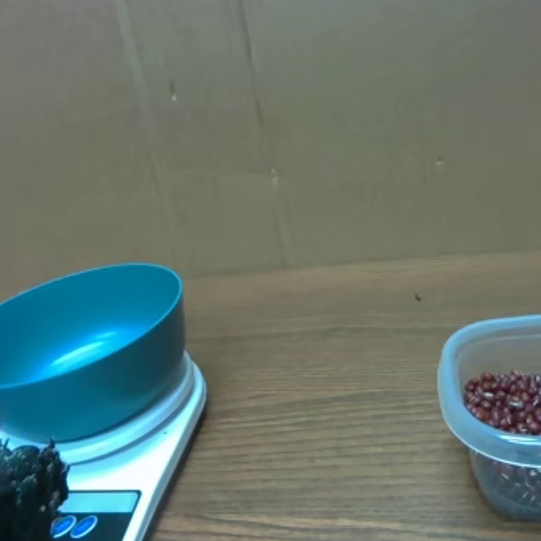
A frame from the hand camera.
claw tip to the white scale near [139, 469] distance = 11 in.
range to the teal-blue bowl near [69, 351] = 17 in.
lateral correction for the teal-blue bowl near [69, 351] = 8 in left.
